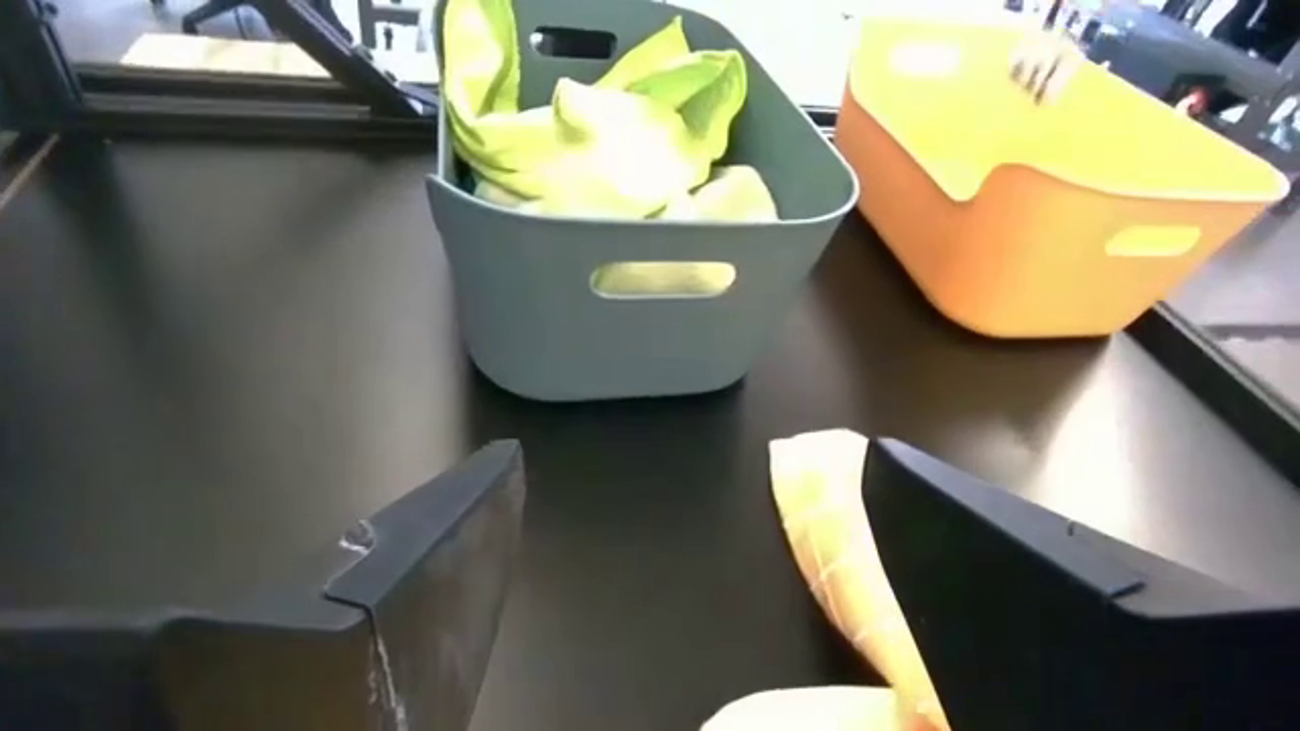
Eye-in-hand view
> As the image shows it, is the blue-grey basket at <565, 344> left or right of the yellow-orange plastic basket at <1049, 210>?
left
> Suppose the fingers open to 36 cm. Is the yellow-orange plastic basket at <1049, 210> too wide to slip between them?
No
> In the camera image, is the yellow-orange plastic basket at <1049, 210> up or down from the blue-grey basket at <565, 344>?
up
